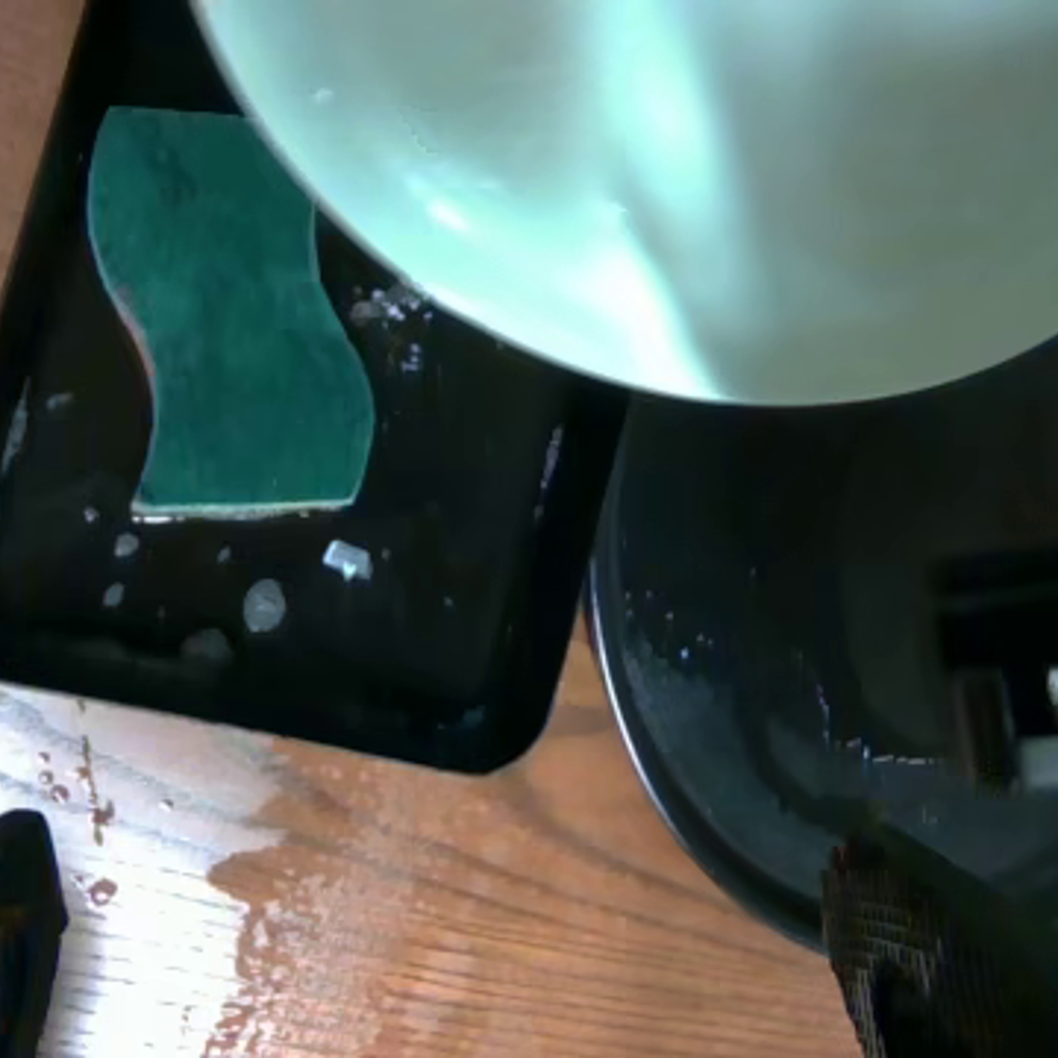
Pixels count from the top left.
<question>To lose sight of the sponge as quickly as possible by panning, which way should the camera go, right or left?</question>
<answer>right</answer>
<question>To set a cup down right next to the sponge, which side of the image should it go on, right or left?</question>
<answer>left</answer>
